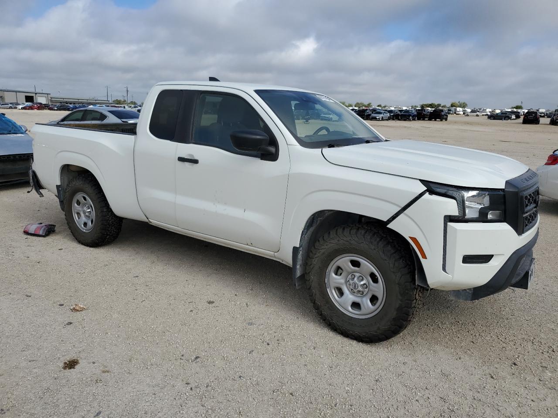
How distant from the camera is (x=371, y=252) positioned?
3.31 meters

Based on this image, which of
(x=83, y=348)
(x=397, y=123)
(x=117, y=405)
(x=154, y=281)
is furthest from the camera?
(x=397, y=123)

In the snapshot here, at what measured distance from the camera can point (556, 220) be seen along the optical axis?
7.34m

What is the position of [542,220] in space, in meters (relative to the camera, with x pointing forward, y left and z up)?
(7.32, -4.08, -0.18)

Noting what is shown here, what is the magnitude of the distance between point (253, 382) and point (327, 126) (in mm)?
2334

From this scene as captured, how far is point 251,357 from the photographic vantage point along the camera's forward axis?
10.9 feet

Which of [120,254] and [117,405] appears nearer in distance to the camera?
[117,405]

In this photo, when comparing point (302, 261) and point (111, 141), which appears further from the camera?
point (111, 141)

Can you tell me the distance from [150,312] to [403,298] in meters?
2.05

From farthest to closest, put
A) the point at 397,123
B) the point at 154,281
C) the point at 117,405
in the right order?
1. the point at 397,123
2. the point at 154,281
3. the point at 117,405

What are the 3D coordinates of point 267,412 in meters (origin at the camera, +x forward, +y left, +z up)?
(2.76, 0.07, -1.19)

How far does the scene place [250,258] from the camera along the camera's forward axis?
531 centimetres

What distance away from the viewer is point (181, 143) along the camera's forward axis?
4410 millimetres

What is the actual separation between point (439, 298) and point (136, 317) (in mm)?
2700

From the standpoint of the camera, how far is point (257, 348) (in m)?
3.44

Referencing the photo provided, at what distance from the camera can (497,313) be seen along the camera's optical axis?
4070 millimetres

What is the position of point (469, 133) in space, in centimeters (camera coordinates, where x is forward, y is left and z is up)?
(3284, -1323, 522)

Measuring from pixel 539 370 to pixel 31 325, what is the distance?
147 inches

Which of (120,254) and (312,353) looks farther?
(120,254)

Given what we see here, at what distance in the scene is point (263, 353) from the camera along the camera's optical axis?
337 cm

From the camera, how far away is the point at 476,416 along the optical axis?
9.01 ft

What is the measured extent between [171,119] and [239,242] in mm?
1414

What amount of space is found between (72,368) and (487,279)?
9.18 ft
